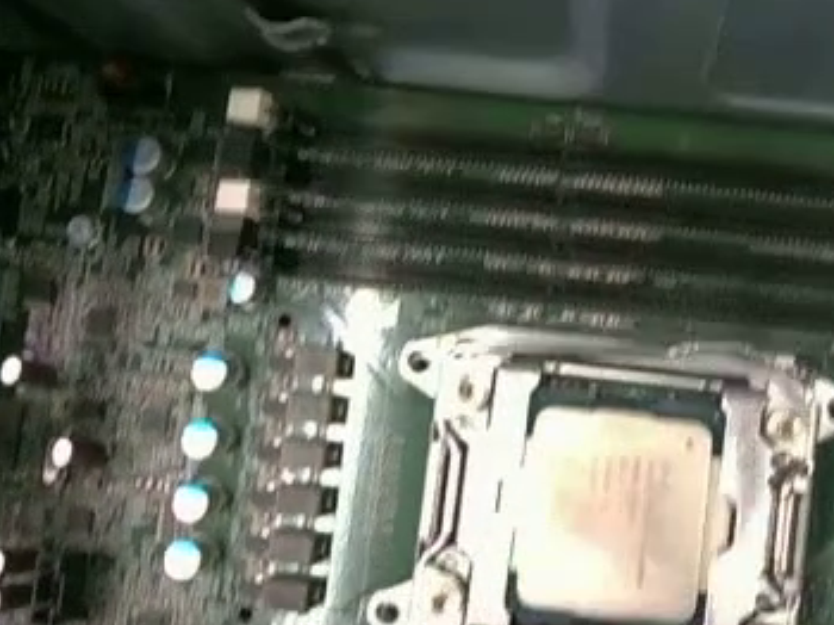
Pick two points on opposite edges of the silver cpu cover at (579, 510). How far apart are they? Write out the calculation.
True size ~ 8.3 cm
Opposite edges: (425, 498), (807, 530)
Size in the image = sqrt((807 - 425)**2 + (530 - 498)**2) = 383 px
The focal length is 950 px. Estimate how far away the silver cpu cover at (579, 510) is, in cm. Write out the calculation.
Distance from the camera = focal length * true size / size in the image = 950 * 8.3 / 383 = 20.6 cm
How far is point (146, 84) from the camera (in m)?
0.221
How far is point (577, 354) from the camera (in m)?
0.210
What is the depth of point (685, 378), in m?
0.208
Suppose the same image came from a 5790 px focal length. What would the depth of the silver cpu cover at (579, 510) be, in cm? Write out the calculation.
Distance from the camera = focal length * true size / size in the image = 5790 * 8.3 / 383 = 125.5 cm
